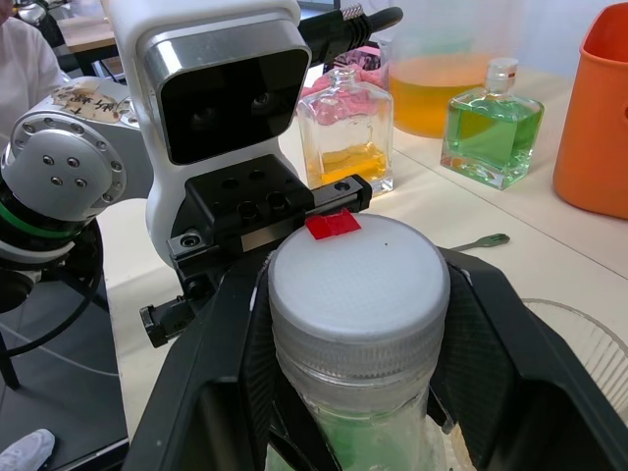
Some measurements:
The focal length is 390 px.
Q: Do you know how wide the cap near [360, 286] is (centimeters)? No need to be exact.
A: 3 centimeters
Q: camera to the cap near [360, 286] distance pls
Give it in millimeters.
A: 75 millimeters
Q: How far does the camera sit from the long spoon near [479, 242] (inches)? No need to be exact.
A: 14 inches
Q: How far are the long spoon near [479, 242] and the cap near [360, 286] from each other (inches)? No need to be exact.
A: 13 inches
